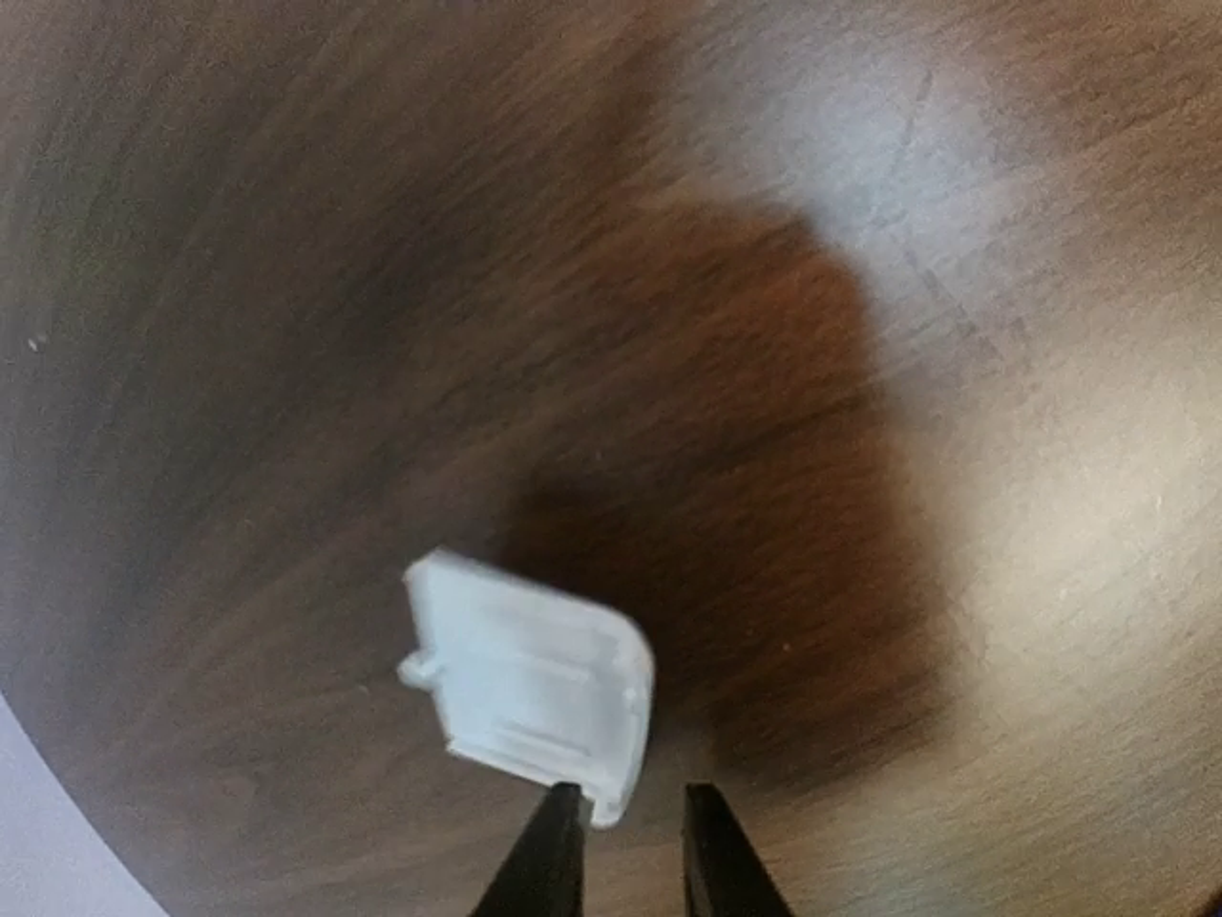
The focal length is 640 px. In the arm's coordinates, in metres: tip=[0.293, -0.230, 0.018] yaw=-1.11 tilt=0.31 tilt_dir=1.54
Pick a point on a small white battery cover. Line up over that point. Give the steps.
Small white battery cover: at (526, 688)
Going straight down, the gripper lands at: (651, 769)
Offset right in the picture ≈ -0.021 m
Offset up in the picture ≈ 0.014 m
Picture right, in the arm's axes = (cos(yaw), sin(yaw)) = (cos(-1.11), sin(-1.11)) = (0.445, -0.896)
Picture up, in the arm's axes = (-sin(yaw), cos(yaw)) = (0.896, 0.445)
Move = offset right · picture right + offset up · picture up = -0.021 · (0.445, -0.896) + 0.014 · (0.896, 0.445) = (0.003, 0.025) m
Target = tip + move = (0.293, -0.230) + (0.003, 0.025) = (0.296, -0.205) m
Length of the move = √(0.003² + 0.025²) = 0.025 m
Lined up to begin with (within 0.02 m)? 0.025 ≥ 0.02, so no
